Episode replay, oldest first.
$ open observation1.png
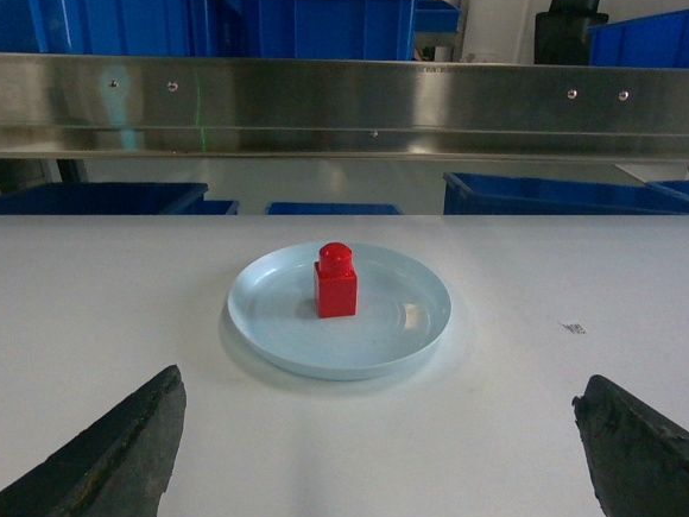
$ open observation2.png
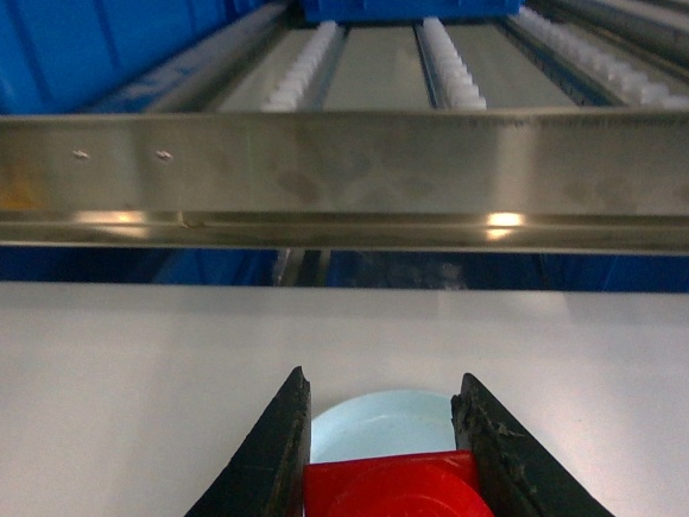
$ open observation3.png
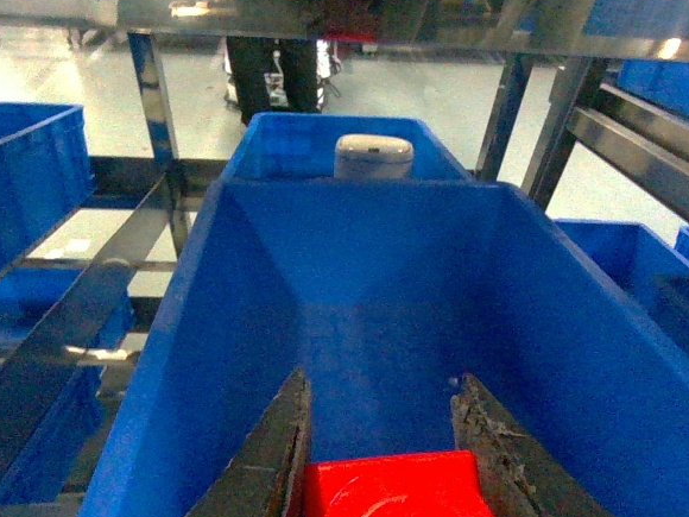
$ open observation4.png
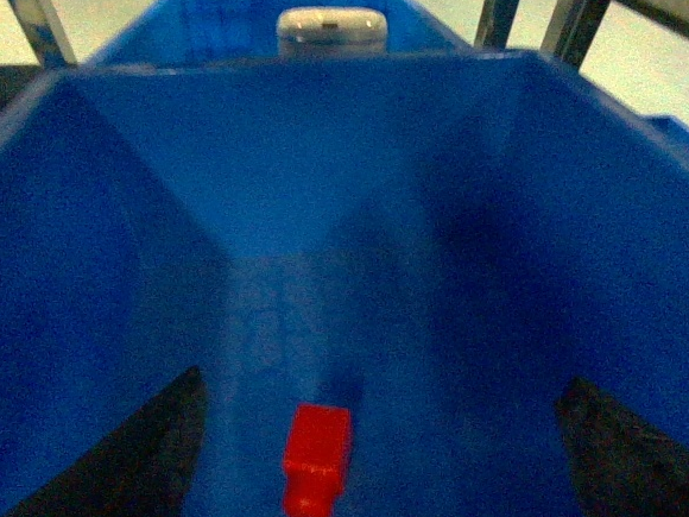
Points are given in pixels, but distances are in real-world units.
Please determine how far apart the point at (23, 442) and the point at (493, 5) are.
about 29.7 in
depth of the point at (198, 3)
about 26.0 in
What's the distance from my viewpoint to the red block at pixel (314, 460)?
about 8.9 in
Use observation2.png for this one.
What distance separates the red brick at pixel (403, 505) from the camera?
about 2.6 in
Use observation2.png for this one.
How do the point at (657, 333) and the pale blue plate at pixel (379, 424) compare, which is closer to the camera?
the pale blue plate at pixel (379, 424)
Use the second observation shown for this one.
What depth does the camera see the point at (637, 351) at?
about 14.7 in
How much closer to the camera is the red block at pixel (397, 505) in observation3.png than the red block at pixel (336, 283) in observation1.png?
12.3 in
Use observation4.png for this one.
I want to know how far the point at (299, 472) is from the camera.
about 8.9 in
